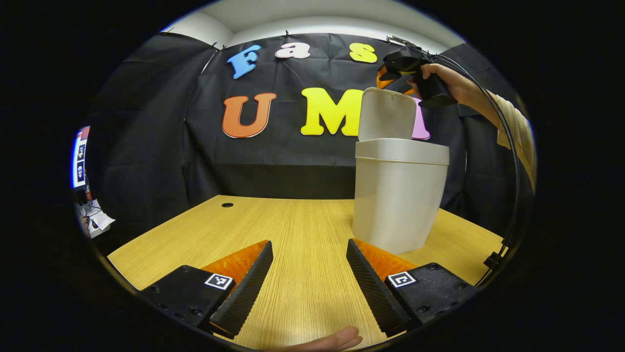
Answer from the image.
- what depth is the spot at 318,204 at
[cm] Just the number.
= 61
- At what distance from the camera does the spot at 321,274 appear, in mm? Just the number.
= 234
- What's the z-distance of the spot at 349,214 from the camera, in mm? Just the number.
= 513
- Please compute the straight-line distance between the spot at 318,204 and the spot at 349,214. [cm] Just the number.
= 15
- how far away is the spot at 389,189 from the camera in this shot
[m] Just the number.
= 0.24
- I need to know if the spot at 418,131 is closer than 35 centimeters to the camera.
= Nope.
